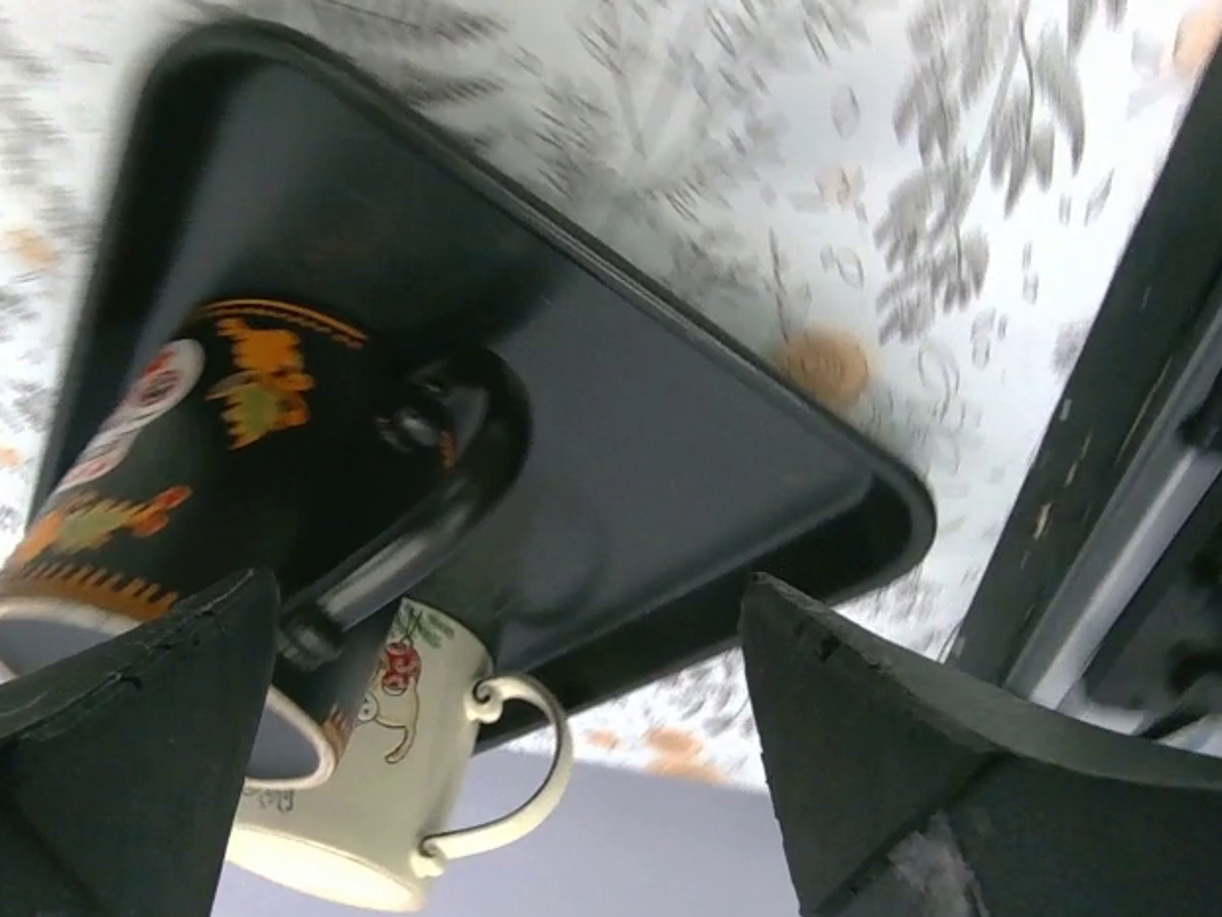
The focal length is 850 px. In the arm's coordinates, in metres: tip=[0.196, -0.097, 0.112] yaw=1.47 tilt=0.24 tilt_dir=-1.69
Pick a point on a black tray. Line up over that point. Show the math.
Black tray: pixel (663, 456)
Where the gripper would land: (609, 247)
Offset right in the image ≈ 0.024 m
Offset up in the image ≈ -0.075 m
Image right, in the arm's axes = (cos(yaw), sin(yaw)) = (cos(1.47), sin(1.47)) = (0.101, 0.995)
Image up, in the arm's axes = (-sin(yaw), cos(yaw)) = (-0.995, 0.101)
Move = offset right × image right + offset up × image up = 0.024 × (0.101, 0.995) + (-0.075) × (-0.995, 0.101) = (0.077, 0.016) m
Goal = tip + move = (0.196, -0.097) + (0.077, 0.016) = (0.273, -0.081) m
Length of the move = √(0.077² + 0.016²) = 0.079 m
Already lined up (within 0.02 m)? 0.079 ≥ 0.02, so no
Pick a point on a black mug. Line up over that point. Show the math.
Black mug: pixel (200, 474)
Where the gripper would land: (609, 247)
Offset right in the image ≈ -0.087 m
Offset up in the image ≈ -0.032 m
Image right, in the arm's axes = (cos(yaw), sin(yaw)) = (cos(1.47), sin(1.47)) = (0.101, 0.995)
Image up, in the arm's axes = (-sin(yaw), cos(yaw)) = (-0.995, 0.101)
Move = offset right × image right + offset up × image up = -0.087 × (0.101, 0.995) + (-0.032) × (-0.995, 0.101) = (0.023, -0.090) m
Goal = tip + move = (0.196, -0.097) + (0.023, -0.090) = (0.219, -0.187) m
Length of the move = √(0.023² + (-0.090)²) = 0.093 m
Already lined up (within 0.02 m)? 0.093 ≥ 0.02, so no
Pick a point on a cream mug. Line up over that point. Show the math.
Cream mug: pixel (369, 787)
Where the gripper would land: (609, 247)
Offset right in the image ≈ -0.064 m
Offset up in the image ≈ -0.202 m
Image right, in the arm's axes = (cos(yaw), sin(yaw)) = (cos(1.47), sin(1.47)) = (0.101, 0.995)
Image up, in the arm's axes = (-sin(yaw), cos(yaw)) = (-0.995, 0.101)
Move = offset right × image right + offset up × image up = -0.064 × (0.101, 0.995) + (-0.202) × (-0.995, 0.101) = (0.195, -0.084) m
Goal = tip + move = (0.196, -0.097) + (0.195, -0.084) = (0.391, -0.181) m
Length of the move = √(0.195² + (-0.084)²) = 0.212 m
Already lined up (within 0.02 m)? 0.212 ≥ 0.02, so no
